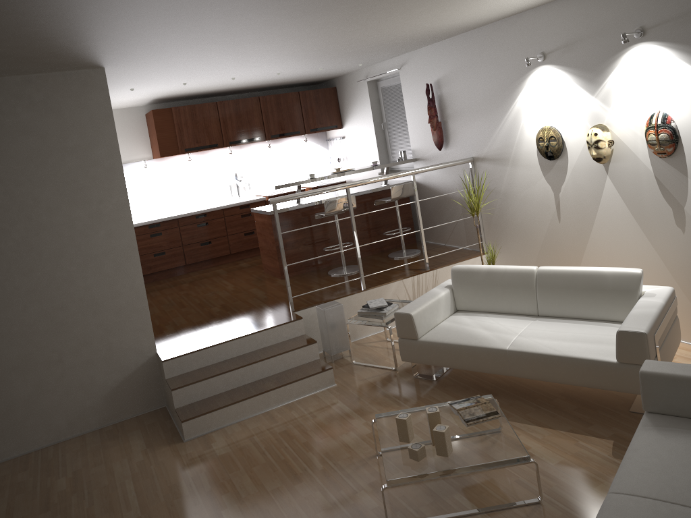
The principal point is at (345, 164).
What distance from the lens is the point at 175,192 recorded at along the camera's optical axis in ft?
27.7

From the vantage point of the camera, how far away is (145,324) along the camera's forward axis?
4.81 metres

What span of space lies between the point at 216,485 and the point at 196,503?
7.0 inches

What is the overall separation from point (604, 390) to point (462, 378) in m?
1.01

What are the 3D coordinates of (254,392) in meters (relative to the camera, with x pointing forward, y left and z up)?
(4.48, 0.69, -1.73)

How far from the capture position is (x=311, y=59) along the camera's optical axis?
20.6ft

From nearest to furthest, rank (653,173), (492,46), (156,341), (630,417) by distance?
(630,417)
(653,173)
(156,341)
(492,46)

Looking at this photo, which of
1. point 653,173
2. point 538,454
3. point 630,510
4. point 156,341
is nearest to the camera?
point 630,510

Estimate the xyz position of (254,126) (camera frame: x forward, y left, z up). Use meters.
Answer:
(8.34, 1.29, 0.54)

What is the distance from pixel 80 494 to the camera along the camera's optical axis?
373 cm

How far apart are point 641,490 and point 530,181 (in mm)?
3527

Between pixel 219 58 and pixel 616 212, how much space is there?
3587mm

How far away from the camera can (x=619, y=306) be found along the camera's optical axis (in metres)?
4.06

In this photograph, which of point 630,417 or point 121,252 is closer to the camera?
point 630,417

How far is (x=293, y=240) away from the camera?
266 inches

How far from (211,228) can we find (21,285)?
12.0 feet

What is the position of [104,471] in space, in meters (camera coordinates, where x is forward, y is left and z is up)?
(3.97, 1.62, -2.06)

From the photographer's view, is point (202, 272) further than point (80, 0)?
Yes

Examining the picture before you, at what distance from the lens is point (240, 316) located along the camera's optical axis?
5484mm

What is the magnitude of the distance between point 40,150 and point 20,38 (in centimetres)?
141

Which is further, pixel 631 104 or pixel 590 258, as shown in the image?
pixel 590 258

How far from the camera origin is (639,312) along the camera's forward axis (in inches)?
145

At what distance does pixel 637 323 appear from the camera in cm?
354
